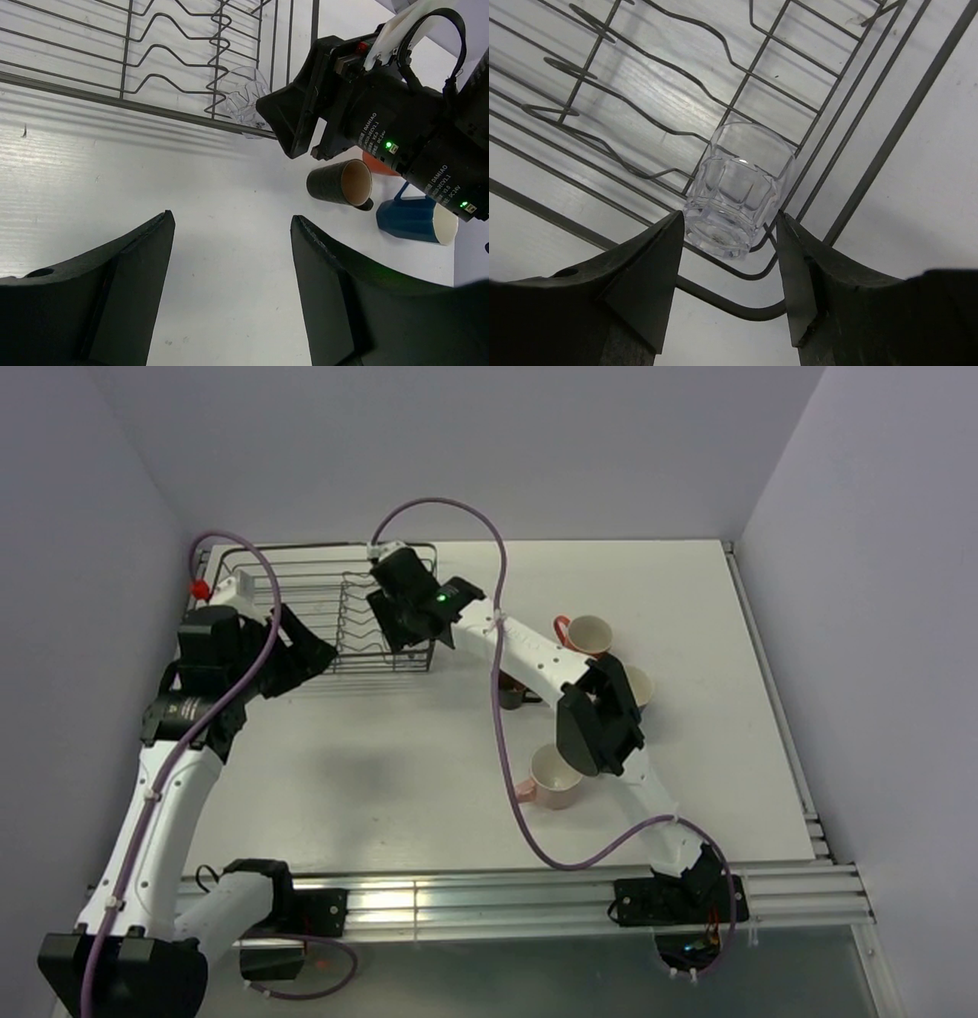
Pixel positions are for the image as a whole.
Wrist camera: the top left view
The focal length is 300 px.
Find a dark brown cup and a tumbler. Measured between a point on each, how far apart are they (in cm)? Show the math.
Dark brown cup: at (342, 183), depth: about 41.3 cm
Tumbler: at (243, 95), depth: about 42.1 cm
Gap across the image: about 18.4 cm
Depth gap = 42.1 - 41.3 = 0.8 cm
Distance = sqrt(gap across the image^2 + depth gap^2) = sqrt(18.4^2 + 0.8^2) = 18.4 cm
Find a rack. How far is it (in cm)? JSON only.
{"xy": [76, 91], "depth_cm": 30.5}
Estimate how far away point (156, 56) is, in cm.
36.2
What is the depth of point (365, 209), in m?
0.466
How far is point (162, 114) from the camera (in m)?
0.337
